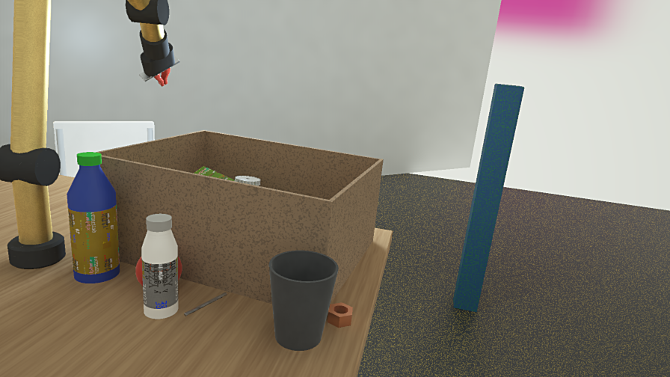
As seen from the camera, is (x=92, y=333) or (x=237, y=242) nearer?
(x=92, y=333)

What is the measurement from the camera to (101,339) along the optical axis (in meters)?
0.520

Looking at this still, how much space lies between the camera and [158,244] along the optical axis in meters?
0.543

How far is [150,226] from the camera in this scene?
53.9 centimetres

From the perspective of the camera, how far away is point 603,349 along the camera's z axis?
2123mm

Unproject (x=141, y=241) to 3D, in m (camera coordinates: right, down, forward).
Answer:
(-0.301, 0.083, 0.679)

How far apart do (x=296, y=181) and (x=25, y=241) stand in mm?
464

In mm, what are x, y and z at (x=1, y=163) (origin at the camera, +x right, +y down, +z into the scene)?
(-471, -35, 615)

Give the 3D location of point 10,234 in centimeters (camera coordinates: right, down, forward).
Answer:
(-56.5, 8.0, 75.9)

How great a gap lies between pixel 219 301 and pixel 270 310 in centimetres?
7.4

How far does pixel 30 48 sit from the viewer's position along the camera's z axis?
60.7cm

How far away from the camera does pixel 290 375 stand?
0.491 meters

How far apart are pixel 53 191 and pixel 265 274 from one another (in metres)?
0.661

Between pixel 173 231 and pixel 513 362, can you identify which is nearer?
pixel 173 231

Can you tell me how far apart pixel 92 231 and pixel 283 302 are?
0.307 meters

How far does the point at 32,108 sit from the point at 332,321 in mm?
518

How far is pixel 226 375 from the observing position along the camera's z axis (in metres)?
0.482

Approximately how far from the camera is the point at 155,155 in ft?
2.649

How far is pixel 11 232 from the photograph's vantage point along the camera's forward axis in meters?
0.768

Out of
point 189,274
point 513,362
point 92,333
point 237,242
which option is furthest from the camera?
point 513,362

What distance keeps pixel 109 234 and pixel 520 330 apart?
7.001ft

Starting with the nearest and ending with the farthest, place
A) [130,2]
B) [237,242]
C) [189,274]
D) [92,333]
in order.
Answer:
1. [92,333]
2. [237,242]
3. [189,274]
4. [130,2]
